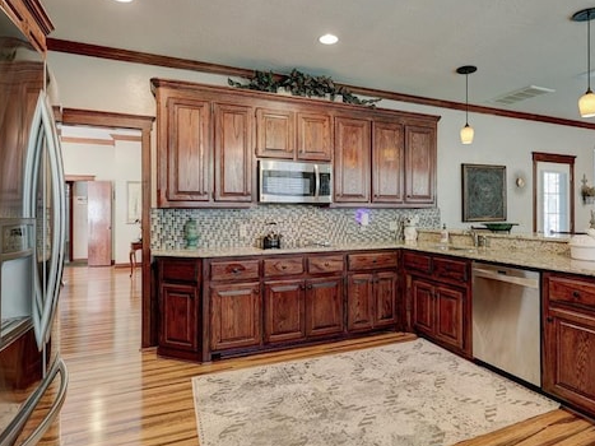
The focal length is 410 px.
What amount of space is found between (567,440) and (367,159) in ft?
10.5

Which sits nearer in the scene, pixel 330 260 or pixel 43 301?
pixel 43 301

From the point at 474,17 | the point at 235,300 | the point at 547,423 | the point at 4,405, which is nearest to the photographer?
the point at 4,405

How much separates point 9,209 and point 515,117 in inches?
259

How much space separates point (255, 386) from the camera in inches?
124

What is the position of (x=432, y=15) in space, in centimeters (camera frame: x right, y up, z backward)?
(107, 163, -313)

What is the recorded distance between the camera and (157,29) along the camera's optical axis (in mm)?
3575

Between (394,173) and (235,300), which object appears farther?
(394,173)

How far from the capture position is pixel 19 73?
137 centimetres

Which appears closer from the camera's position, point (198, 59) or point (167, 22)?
point (167, 22)

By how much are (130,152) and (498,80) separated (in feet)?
26.6

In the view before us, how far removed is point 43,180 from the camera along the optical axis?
152 cm

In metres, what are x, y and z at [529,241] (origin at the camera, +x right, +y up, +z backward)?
(2.09, -0.17, -3.53)

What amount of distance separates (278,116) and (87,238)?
7.85 metres

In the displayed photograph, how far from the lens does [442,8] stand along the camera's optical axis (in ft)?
9.84

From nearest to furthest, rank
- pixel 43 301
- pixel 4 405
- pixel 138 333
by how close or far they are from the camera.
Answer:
pixel 4 405 → pixel 43 301 → pixel 138 333

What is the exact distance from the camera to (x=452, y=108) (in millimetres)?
5621

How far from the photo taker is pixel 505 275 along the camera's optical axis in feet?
9.98

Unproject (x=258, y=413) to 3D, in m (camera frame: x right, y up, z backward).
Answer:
(-0.25, -1.23, -2.71)

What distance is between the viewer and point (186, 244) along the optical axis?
13.9 ft

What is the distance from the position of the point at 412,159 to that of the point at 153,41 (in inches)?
119

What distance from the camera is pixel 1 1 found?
1.47m

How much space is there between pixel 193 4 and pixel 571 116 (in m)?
6.07
